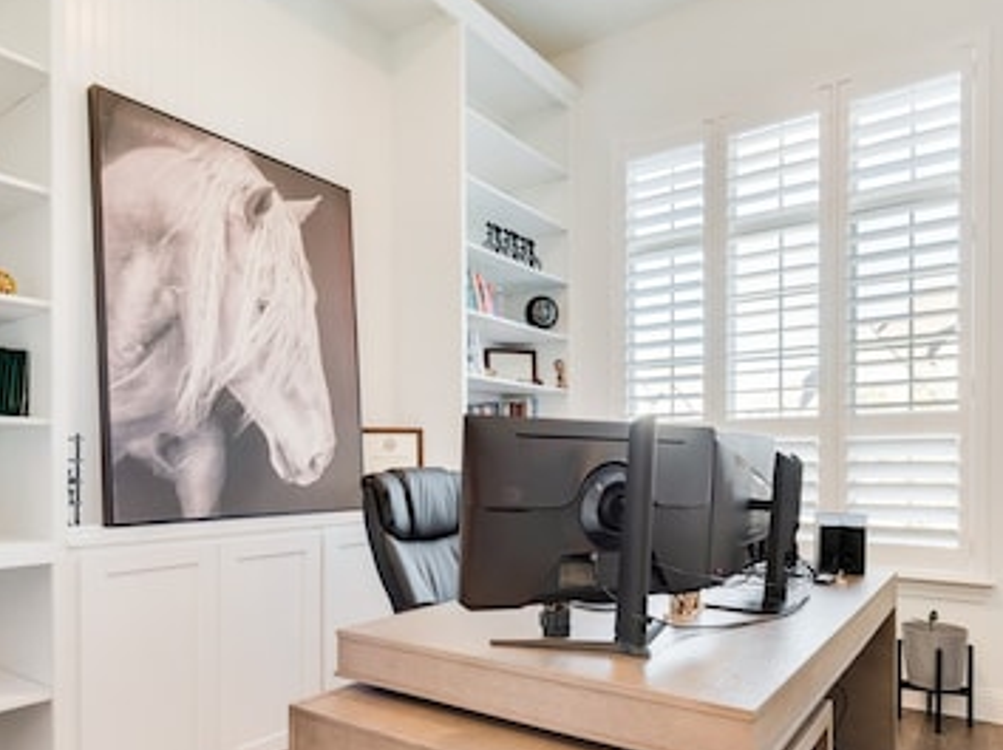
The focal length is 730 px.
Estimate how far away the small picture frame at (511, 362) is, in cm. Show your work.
Opposite edges: (482, 360), (538, 365)
True span ≈ 30.6 cm
Span in pixels = sqrt((538 - 482)^2 + (365 - 360)^2) = 56 px
Depth = focal length * true span / span in pixels = 730 * 30.6 / 56 = 398.9 cm
